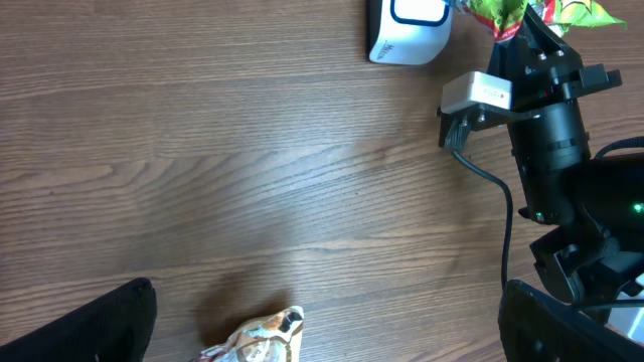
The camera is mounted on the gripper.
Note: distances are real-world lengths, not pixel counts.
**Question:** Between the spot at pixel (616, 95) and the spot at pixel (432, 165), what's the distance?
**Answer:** 13.5 inches.

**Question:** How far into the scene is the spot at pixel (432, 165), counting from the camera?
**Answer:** 17.6 inches.

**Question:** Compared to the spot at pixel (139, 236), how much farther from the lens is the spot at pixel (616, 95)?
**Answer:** 5.6 inches.

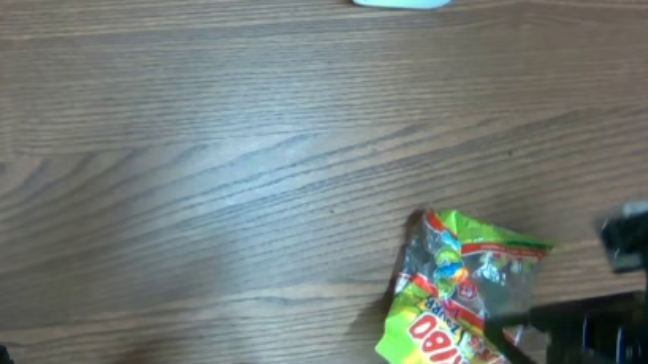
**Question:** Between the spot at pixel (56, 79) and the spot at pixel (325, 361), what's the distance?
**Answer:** 12.0 inches.

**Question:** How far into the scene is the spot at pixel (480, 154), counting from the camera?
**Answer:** 18.4 inches.

